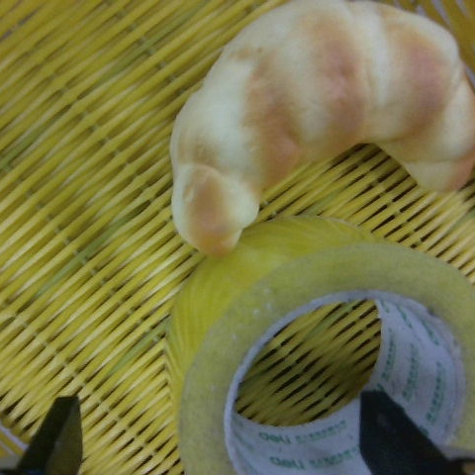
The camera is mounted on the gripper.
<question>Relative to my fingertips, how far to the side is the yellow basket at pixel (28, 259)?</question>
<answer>Left: 0.070 meters</answer>
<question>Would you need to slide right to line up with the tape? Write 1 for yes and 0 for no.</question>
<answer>1</answer>
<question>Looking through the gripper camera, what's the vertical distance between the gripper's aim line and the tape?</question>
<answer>Up: 0.052 meters</answer>
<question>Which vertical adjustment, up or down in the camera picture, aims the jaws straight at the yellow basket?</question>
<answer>Up</answer>
